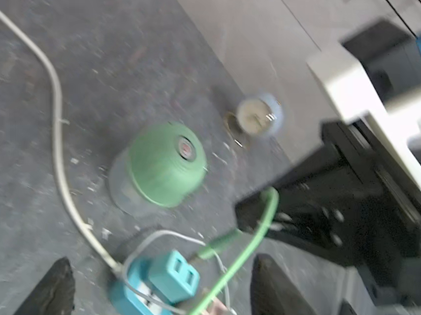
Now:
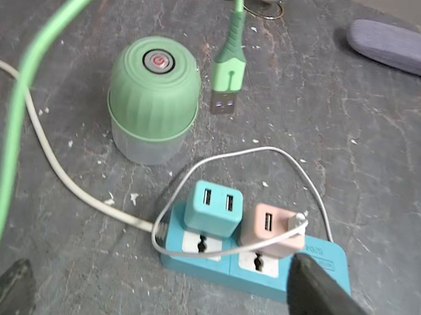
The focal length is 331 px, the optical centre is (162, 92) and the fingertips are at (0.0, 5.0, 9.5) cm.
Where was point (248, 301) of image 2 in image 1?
out of view
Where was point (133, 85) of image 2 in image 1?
[165, 157]
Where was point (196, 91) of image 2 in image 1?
[195, 183]
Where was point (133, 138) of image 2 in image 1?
[135, 190]
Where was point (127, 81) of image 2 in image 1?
[162, 151]
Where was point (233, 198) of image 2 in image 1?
[192, 275]
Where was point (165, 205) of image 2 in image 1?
[131, 252]
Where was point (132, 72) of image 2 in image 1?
[168, 146]
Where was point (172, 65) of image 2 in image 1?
[192, 156]
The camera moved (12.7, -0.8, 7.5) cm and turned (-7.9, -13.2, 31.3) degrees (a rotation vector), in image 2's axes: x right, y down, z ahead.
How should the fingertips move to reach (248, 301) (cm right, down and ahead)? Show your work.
Match in image 1: out of view, so can't triangulate
Depth ≈ 28.6 cm
Right of the camera ≈ 7.4 cm
Down from the camera ≈ 17.1 cm
Offset = (right, down, depth) - fingertips = (7.4, 17.1, 28.6) - (0.0, 5.0, 9.5) = (7.4, 12.1, 19.1) cm
If I closed now, would that point be between the fingertips? no
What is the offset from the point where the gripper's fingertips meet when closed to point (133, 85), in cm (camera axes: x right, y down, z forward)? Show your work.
Match in image 1: (165, 157)
Lens distortion: small
With the camera's turn undone = (165, 157) rotated by (7.9, 13.2, -31.3) degrees = (261, 82)
Shift in x = 261 - 133 = 128 px
Pixels from centre = 261 - 162 = 99 px
Depth = (focal length * move right - pixels from centre * move ahead) / shift = (331 * 12.7 - 99 * 7.5) / 128 = (4203.7 - 742.5) / 128 = 3461.2 / 128 = 27.0 cm
Right of the camera = (x - centre x) * depth / focal length = (133 - 162) * 27.0 / 331 = -2.4 cm
Down from the camera = (y - centre y) * depth / focal length = (85 - 92) * 27.0 / 331 = -0.6 cm
Offset = (right, down, depth) - fingertips = (-2.4, -0.6, 27.0) - (0.0, 5.0, 9.5) = (-2.4, -5.6, 17.5) cm
If I closed now, would that point be between the fingertips? no
